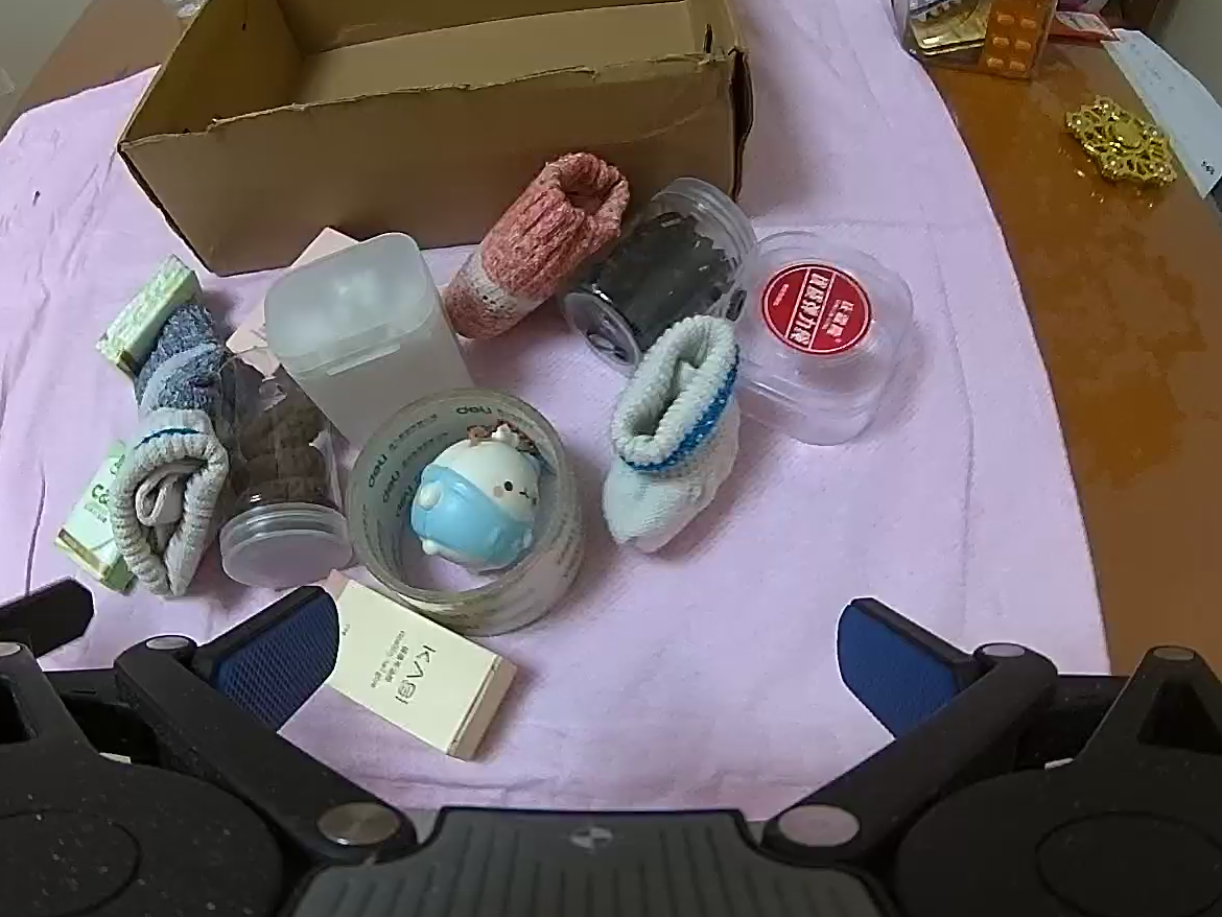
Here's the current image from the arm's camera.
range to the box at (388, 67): 47.9 centimeters
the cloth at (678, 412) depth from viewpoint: 25.8 centimeters
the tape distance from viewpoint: 29.7 centimeters
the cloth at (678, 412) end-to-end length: 8.3 centimeters
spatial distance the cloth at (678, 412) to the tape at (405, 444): 10.9 centimeters
